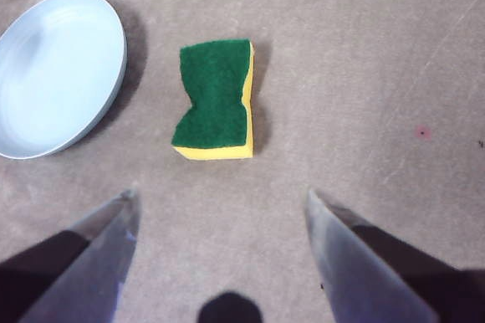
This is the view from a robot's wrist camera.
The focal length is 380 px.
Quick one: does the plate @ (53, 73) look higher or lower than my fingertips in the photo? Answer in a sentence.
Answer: In the photo, the plate @ (53, 73) appears higher than the fingertips.
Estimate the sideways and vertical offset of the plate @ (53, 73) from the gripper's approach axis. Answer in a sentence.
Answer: The alignment correction needed for the plate @ (53, 73) in the gripper's own frame is 19.4 centimetres left and 3.1 centimetres down.
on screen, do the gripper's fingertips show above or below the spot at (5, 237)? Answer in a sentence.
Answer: In the camera image, the gripper's fingertips are above the spot at (5, 237).
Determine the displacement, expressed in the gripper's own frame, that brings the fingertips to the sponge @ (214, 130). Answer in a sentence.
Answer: The fingertips will meet the sponge @ (214, 130) after a gripper-frame move of 0.7 centimetres left, 4.3 centimetres down and 16.5 centimetres forward.
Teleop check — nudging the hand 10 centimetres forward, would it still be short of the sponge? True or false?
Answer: True
